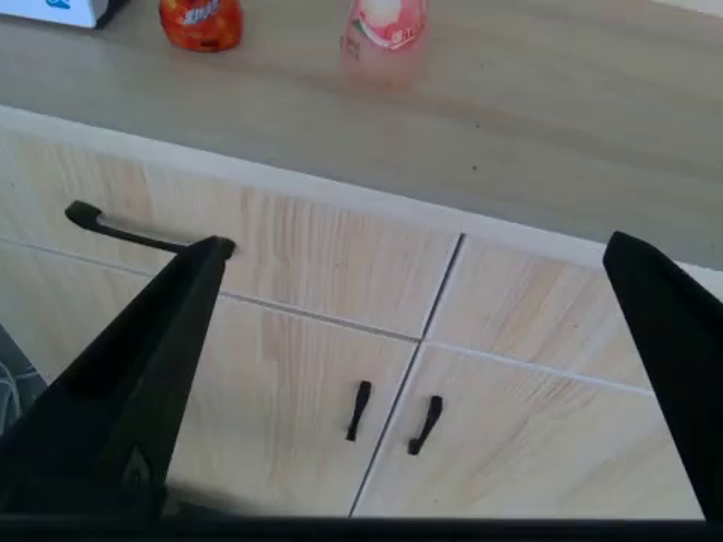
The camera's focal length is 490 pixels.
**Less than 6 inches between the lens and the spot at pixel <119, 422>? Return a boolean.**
True

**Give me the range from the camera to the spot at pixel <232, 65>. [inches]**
It's roughly 15.1 inches from the lens.

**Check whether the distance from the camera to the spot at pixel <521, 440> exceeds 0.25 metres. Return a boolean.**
True

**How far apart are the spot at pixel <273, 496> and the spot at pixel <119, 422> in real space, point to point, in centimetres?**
Approximately 99.6 centimetres.

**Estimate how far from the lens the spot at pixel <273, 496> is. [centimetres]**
The camera is 96.5 centimetres from the spot at pixel <273, 496>.

